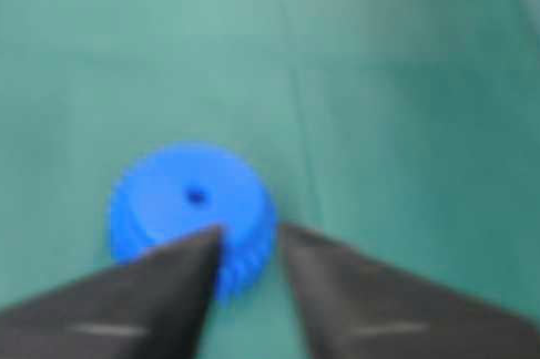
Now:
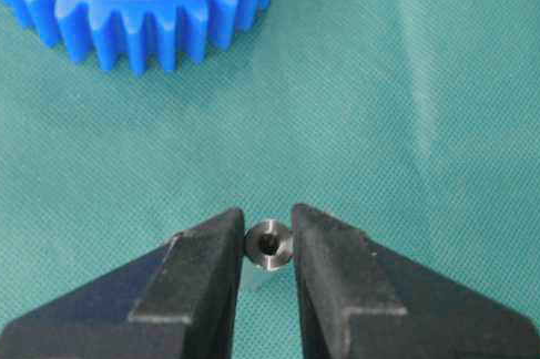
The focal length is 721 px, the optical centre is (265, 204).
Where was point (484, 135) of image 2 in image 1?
hidden
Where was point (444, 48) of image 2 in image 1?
hidden
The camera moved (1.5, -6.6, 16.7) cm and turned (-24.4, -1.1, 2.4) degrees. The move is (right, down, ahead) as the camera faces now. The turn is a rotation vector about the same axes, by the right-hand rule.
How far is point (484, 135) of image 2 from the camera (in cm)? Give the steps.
Match in image 1: hidden, so can't triangulate
Depth by eye ≈ 21.3 cm
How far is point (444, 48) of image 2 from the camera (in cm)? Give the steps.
Match in image 1: hidden, so can't triangulate
Depth by eye ≈ 21.9 cm
